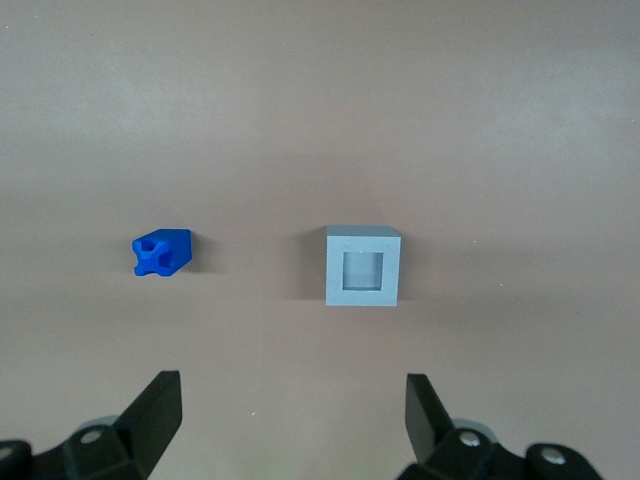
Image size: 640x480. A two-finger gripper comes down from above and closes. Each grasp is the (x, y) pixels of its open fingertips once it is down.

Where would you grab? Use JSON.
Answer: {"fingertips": [[155, 224], [165, 284]]}

